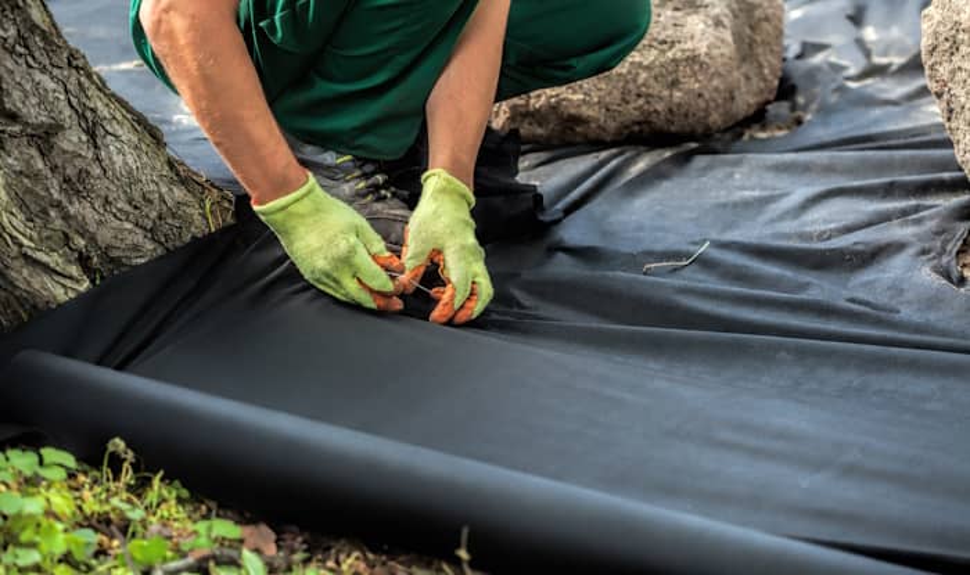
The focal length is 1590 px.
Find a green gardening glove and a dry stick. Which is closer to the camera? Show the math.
Green gardening glove: pixel (446, 250), depth ~ 186.9 cm
Dry stick: pixel (678, 262), depth ~ 213.5 cm
Depths: 186.9 < 213.5
Answer: green gardening glove
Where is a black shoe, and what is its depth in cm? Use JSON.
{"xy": [359, 189], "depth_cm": 201.9}
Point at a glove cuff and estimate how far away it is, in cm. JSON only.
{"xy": [288, 198], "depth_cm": 179.8}
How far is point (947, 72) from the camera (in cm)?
215.4
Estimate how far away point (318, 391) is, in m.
1.728
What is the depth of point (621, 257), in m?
2.156
